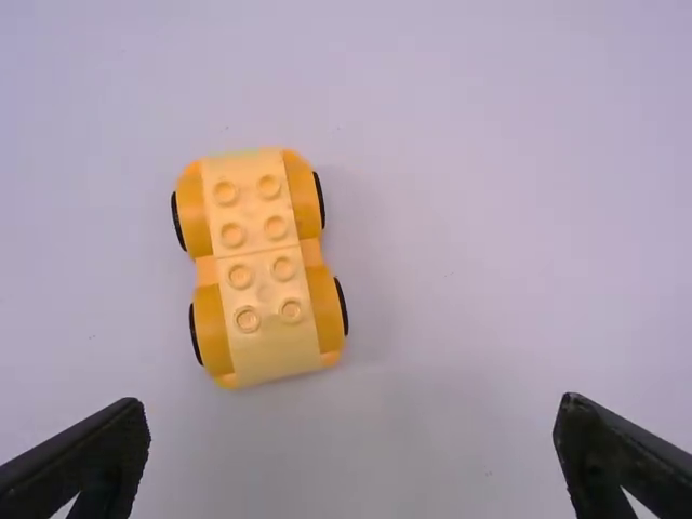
Please estimate the real-world length of the studded yellow brick, taking its longest visible dimension.
Answer:
It's about 88 millimeters long.
Could a parallel gripper set to 70 millimeters close around the studded yellow brick?
Answer:
Yes.
what is distance of the studded yellow brick to the camera
Answer:
About 152 millimeters.
